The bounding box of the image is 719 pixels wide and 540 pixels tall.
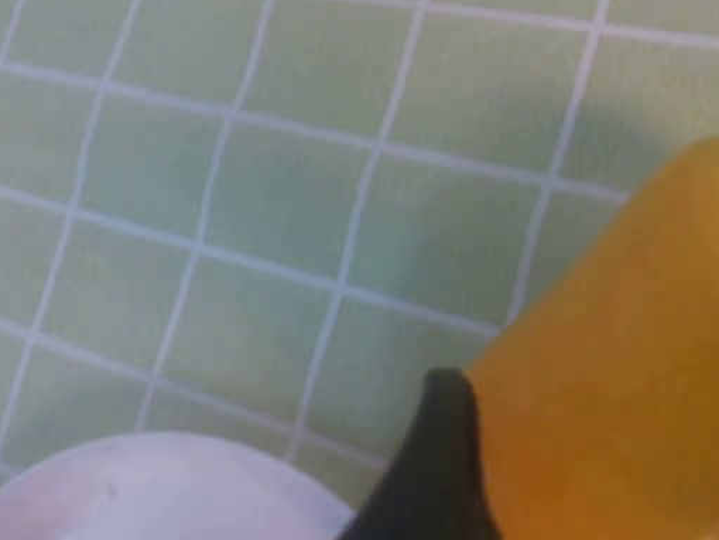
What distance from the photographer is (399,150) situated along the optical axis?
0.254m

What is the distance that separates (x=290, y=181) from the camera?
26.8 cm

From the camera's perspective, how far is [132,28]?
0.308 metres

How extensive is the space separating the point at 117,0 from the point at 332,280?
14.0 cm

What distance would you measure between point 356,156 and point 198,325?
0.240 ft

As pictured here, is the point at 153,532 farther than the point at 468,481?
Yes

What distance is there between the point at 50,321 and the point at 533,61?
7.13 inches

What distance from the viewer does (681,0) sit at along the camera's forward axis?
0.742 ft

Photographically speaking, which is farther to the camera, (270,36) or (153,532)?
(270,36)

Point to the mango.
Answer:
(664, 386)

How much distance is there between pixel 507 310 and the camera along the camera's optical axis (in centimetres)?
23.0

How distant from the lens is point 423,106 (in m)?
0.253

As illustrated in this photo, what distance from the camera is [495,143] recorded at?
24.1cm

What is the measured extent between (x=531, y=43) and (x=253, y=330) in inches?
4.63

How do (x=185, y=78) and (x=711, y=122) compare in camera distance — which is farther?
(x=185, y=78)

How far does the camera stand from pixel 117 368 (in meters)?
0.282

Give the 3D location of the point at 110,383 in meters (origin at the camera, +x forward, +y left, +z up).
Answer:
(0.282, 0.080, -0.037)

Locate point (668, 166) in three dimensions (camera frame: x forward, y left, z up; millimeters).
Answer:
(215, -78, 26)
